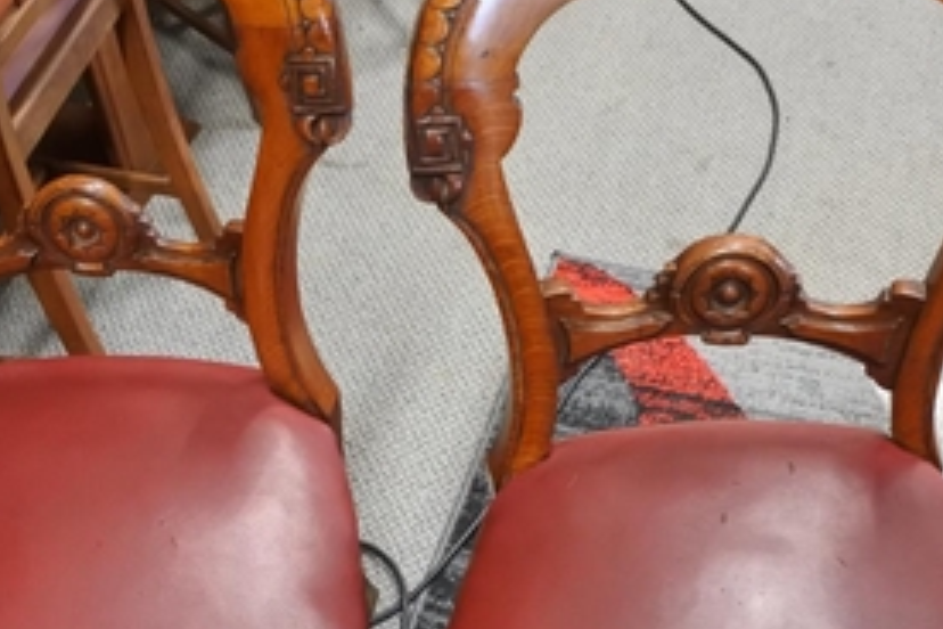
<question>Say the depth of the antique wooden chair seen at (746,596). (in centimetres) Roughly is fine.</question>
<answer>105cm</answer>
<question>Distance of the carved scroll ornament seen at (739,309) from the lens (centimetres)? Roughly is fine.</question>
<answer>107cm</answer>
<question>What's the distance between the carved scroll ornament seen at (739,309) and the antique wooden chair seen at (746,596) (centimetres)? Roughly is fine.</question>
<answer>21cm</answer>
<question>What's the span of the carved scroll ornament seen at (739,309) along its longest direction (centimetres)? Roughly is fine.</question>
<answer>27cm</answer>
